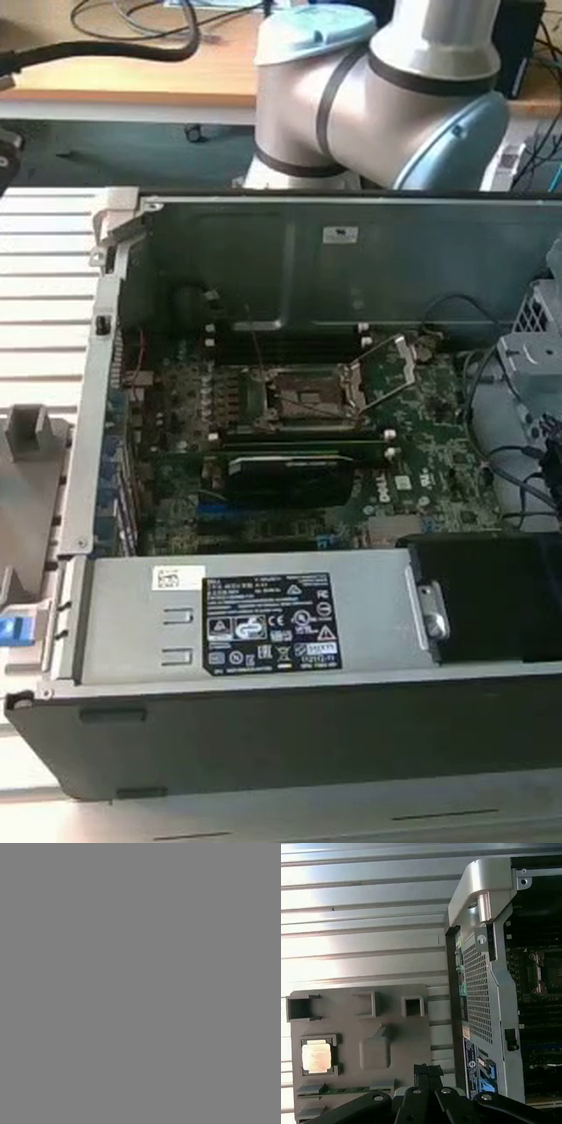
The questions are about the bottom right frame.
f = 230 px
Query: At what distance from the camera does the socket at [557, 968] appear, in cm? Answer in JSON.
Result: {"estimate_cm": 37.0}
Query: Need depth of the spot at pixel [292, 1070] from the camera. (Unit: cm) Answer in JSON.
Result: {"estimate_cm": 35.6}
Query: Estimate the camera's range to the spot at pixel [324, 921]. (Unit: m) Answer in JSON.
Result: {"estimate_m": 0.371}
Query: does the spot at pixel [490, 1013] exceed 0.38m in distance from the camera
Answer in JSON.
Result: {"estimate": false}
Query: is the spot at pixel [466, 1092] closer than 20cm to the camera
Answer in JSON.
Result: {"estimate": false}
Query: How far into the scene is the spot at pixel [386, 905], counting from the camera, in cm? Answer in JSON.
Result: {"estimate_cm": 37.8}
